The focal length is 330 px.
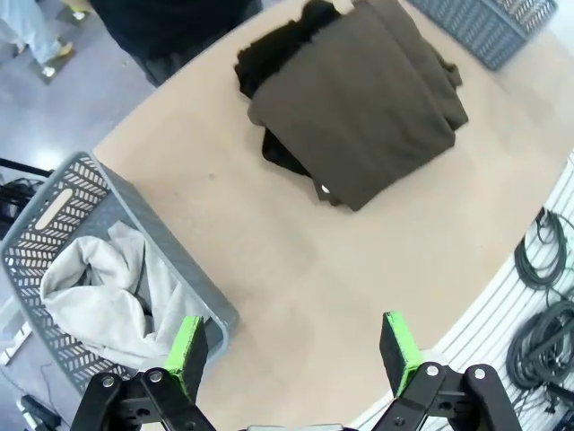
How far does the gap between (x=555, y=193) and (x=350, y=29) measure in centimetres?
64.9

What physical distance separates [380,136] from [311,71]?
10.7cm

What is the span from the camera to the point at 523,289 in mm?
557

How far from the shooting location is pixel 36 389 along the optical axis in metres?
1.23

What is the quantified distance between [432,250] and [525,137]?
0.29 metres

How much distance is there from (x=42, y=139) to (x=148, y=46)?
4.643ft

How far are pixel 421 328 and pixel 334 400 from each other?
16.2 cm

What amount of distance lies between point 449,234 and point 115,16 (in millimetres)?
692

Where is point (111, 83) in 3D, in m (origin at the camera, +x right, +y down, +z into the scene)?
(-0.942, -0.719, 1.477)

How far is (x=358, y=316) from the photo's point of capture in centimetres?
42.7

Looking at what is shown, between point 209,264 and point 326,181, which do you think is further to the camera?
point 209,264

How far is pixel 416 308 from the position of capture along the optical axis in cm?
42.6

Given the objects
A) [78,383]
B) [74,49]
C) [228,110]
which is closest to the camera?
[78,383]

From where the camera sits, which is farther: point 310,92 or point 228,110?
point 228,110

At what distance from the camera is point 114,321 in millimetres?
365

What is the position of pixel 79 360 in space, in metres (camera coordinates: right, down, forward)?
(-0.279, 0.193, 0.345)

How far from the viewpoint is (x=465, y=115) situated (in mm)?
363

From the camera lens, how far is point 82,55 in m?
1.53

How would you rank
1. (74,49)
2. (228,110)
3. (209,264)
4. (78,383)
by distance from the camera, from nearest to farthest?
1. (78,383)
2. (209,264)
3. (228,110)
4. (74,49)

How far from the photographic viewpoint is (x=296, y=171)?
42.7 cm

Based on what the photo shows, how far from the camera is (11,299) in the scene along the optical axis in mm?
1189

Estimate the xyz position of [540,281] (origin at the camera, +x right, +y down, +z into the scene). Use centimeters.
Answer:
(55.6, 14.0, 54.5)

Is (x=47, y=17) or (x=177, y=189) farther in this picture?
(x=47, y=17)
